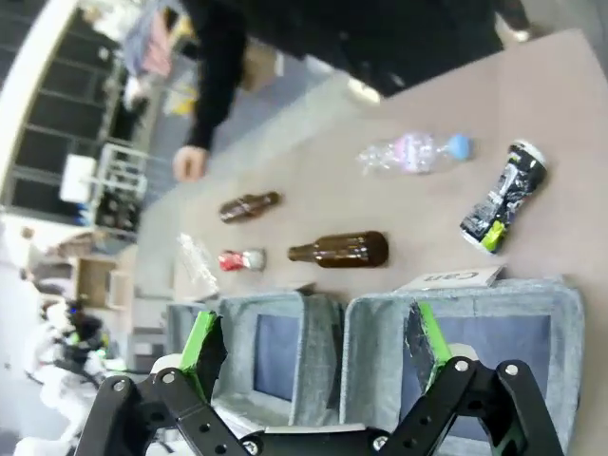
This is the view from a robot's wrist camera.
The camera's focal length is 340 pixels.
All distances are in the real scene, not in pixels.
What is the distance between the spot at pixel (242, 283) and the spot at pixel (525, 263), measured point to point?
about 59.9 cm
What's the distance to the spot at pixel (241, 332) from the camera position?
about 69.9 cm
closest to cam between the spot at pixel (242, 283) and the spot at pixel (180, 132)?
the spot at pixel (242, 283)
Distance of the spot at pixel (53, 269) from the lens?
about 365.4 cm
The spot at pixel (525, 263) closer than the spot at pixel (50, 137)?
yep
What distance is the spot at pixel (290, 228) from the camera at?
about 68.4 cm
